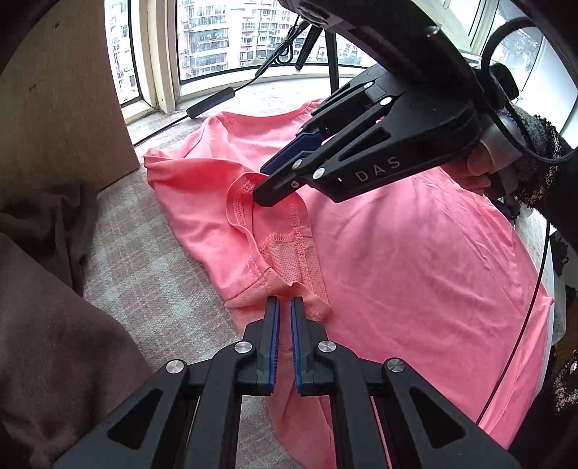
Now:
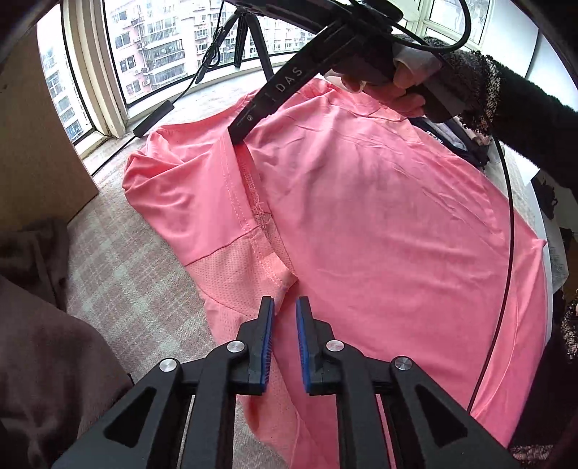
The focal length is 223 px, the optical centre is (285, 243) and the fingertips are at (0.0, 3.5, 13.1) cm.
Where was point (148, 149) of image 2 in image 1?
[204, 134]
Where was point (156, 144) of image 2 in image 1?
[214, 131]
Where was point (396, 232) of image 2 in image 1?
[440, 274]
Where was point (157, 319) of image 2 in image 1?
[201, 328]
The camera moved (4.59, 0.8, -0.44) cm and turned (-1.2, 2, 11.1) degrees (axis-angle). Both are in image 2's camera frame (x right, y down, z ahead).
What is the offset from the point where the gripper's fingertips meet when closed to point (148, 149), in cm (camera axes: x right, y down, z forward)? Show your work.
Match in image 1: (204, 134)
Lens distortion: too large to triangulate
Depth ≈ 21.7 cm
Right of the camera ≈ -16.7 cm
Down from the camera ≈ -11.5 cm
Offset = (right, down, depth) - fingertips = (-16.7, -11.5, 21.7) - (0.0, 3.5, 13.1) = (-16.7, -15.0, 8.6) cm
If I closed now, would that point be between the fingertips? no
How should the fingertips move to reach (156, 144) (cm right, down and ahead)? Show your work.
Match in image 1: (214, 131)
Lens distortion: too large to triangulate
Depth ≈ 22.6 cm
Right of the camera ≈ -16.2 cm
Down from the camera ≈ -12.5 cm
Offset = (right, down, depth) - fingertips = (-16.2, -12.5, 22.6) - (0.0, 3.5, 13.1) = (-16.2, -16.0, 9.5) cm
If I closed now, would that point be between the fingertips? no
